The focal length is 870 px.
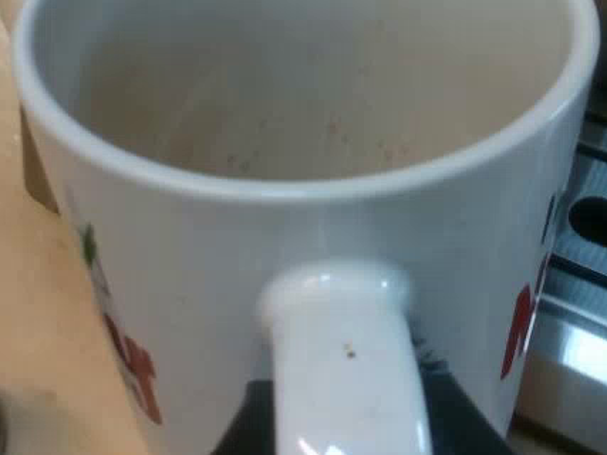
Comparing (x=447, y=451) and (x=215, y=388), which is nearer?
(x=447, y=451)

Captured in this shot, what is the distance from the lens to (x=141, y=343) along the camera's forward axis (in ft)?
0.427

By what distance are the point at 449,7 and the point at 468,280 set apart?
58 mm

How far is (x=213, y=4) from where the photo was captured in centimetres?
15.8

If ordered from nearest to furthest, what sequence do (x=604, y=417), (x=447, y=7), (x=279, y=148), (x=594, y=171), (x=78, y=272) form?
(x=447, y=7) < (x=279, y=148) < (x=604, y=417) < (x=594, y=171) < (x=78, y=272)

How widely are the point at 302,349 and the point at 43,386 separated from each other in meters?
0.224

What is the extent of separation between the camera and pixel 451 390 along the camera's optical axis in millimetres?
97

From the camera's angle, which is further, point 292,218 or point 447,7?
point 447,7

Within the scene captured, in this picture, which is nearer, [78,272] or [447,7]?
[447,7]

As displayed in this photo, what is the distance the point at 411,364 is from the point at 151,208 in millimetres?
36

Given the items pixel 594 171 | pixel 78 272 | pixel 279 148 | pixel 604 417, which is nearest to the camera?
pixel 279 148

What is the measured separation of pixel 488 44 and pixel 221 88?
0.052 meters

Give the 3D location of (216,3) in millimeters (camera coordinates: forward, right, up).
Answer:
(159, -16, 40)

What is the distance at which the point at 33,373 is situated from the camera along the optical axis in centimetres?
30.2

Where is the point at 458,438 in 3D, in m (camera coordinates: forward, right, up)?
(0.088, 0.016, -0.022)

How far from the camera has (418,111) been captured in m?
0.168

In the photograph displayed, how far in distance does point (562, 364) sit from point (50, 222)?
207 mm

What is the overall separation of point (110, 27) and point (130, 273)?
1.84 inches

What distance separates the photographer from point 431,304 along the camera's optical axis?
11.7 centimetres

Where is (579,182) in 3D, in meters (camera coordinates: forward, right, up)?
(0.274, 0.088, 0.014)

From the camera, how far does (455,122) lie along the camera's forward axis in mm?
161

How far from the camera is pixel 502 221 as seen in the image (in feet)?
0.376

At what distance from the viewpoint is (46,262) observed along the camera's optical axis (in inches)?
13.12
